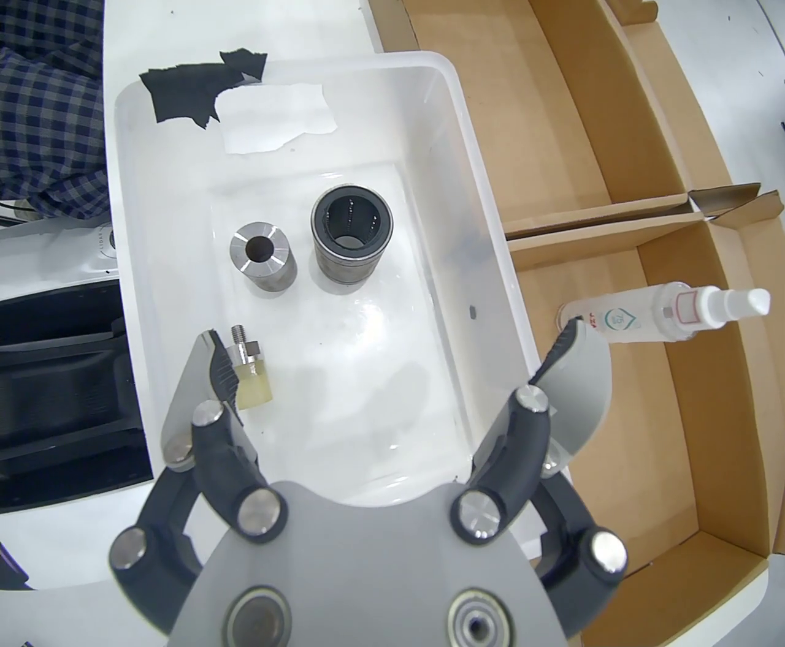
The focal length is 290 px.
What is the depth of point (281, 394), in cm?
22.8
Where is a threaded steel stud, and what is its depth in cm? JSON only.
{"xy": [249, 374], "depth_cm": 20.7}
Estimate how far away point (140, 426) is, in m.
0.482
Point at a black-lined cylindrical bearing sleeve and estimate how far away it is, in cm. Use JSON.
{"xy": [351, 236], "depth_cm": 24.5}
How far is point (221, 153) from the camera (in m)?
0.207
